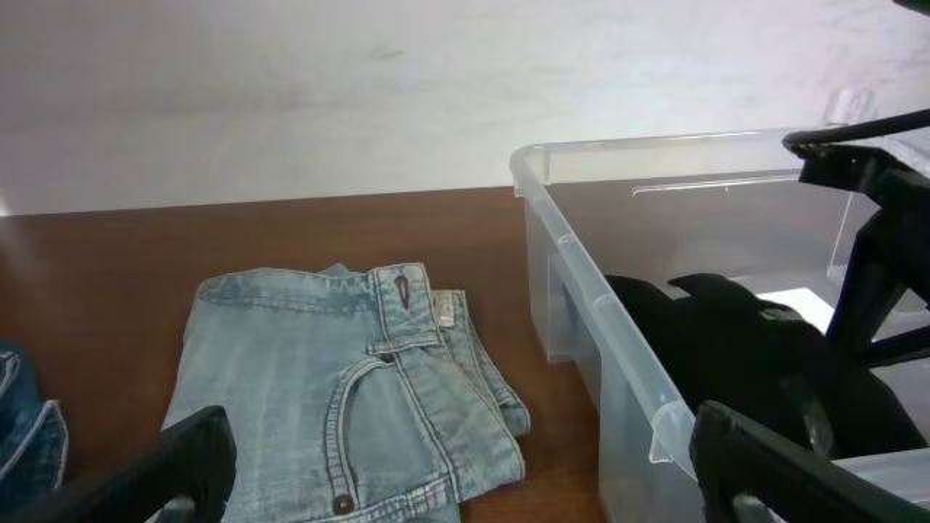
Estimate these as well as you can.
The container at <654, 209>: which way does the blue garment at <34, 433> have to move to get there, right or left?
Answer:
Right
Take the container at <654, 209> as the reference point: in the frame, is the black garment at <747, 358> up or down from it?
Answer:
Down
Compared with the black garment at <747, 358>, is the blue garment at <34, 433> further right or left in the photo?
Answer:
Left
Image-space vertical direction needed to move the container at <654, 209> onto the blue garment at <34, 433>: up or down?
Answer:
Down
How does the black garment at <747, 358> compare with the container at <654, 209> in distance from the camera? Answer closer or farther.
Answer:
Closer
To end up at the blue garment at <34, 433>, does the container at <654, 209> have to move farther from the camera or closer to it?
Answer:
Closer
